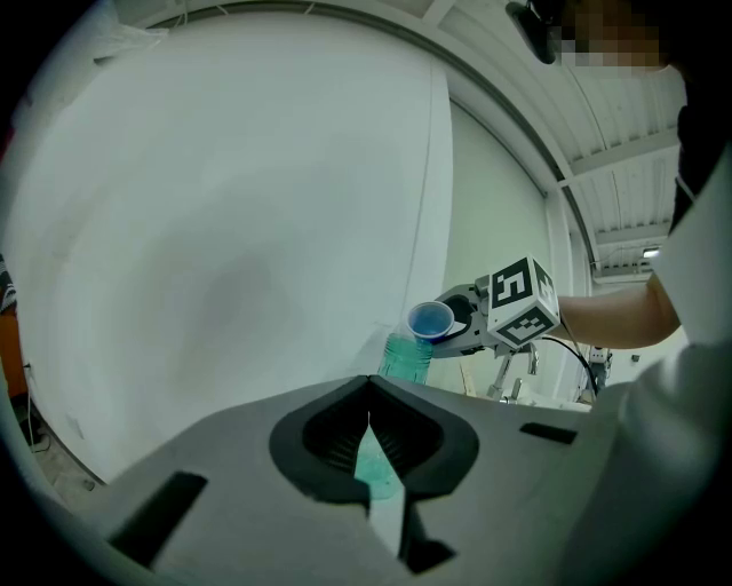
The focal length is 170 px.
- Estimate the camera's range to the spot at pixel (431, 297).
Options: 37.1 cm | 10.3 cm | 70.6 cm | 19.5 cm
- 37.1 cm
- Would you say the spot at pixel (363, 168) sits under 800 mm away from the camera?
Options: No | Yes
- Yes
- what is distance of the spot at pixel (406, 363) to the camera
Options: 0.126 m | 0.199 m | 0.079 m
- 0.199 m
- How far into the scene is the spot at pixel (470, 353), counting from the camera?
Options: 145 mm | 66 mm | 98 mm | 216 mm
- 216 mm
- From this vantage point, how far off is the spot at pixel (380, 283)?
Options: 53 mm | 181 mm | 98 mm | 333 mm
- 333 mm
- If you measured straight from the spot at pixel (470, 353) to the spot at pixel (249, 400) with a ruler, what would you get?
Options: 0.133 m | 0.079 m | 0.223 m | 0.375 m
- 0.375 m
